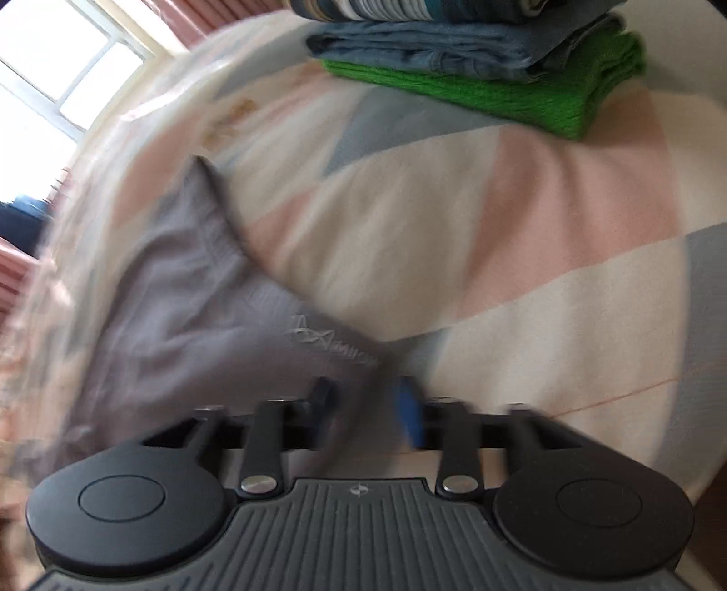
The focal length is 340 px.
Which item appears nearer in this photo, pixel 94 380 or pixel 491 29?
pixel 491 29

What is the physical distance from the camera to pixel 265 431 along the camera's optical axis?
78mm

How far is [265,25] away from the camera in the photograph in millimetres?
490

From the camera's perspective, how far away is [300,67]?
13.08 inches

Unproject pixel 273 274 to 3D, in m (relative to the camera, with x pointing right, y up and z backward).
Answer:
(-0.061, 0.024, -0.227)

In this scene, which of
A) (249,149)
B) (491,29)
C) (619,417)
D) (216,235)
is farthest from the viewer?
(249,149)

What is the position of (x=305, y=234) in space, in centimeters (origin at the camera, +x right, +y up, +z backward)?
(-3.9, 5.2, -22.6)

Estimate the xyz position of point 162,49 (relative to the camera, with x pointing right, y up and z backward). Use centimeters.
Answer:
(-135.2, 176.2, -148.5)

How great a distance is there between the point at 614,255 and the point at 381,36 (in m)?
0.220

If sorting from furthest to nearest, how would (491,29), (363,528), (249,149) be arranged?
1. (249,149)
2. (491,29)
3. (363,528)

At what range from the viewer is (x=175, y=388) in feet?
0.661

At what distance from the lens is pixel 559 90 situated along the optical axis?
155mm

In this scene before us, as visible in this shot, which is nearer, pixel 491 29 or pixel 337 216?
pixel 491 29

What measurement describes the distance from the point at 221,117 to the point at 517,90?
0.342 metres

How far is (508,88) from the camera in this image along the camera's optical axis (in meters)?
0.173

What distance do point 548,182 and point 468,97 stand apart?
8.8cm

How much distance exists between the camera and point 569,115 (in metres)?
0.158

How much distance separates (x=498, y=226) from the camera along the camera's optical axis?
174 mm

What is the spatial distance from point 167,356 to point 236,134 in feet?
0.840

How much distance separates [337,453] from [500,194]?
171 mm

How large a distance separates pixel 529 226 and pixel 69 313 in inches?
29.74

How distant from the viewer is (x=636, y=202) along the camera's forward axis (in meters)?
0.130

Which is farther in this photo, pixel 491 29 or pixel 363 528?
pixel 491 29
